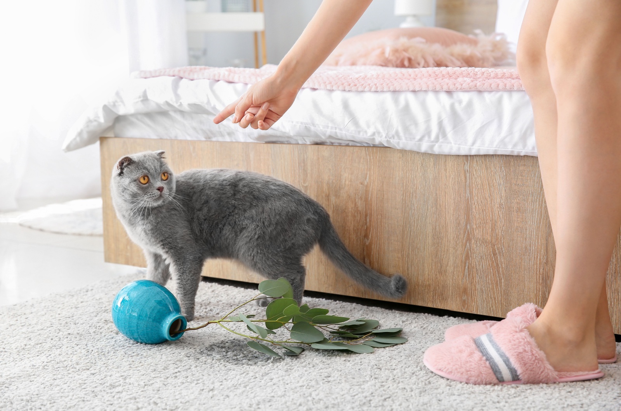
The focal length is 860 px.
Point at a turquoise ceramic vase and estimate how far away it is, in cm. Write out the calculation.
Pixel: (148, 313)
Endpoints: (115, 298), (184, 329)
Span in the image = √((184 − 115)² + (329 − 298)²) = 76 px
True span ≈ 12.9 cm
Depth = focal length × true span / span in the image = 860 × 12.9 / 76 = 146.0 cm
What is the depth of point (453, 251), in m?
1.63
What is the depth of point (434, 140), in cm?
158.8
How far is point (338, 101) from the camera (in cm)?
166.0
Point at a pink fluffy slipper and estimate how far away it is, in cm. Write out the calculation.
Pixel: (500, 356)
Endpoints: (425, 354), (603, 373)
Span in the image = √((603 − 425)² + (373 − 354)²) = 179 px
True span ≈ 27.4 cm
Depth = focal length × true span / span in the image = 860 × 27.4 / 179 = 131.6 cm
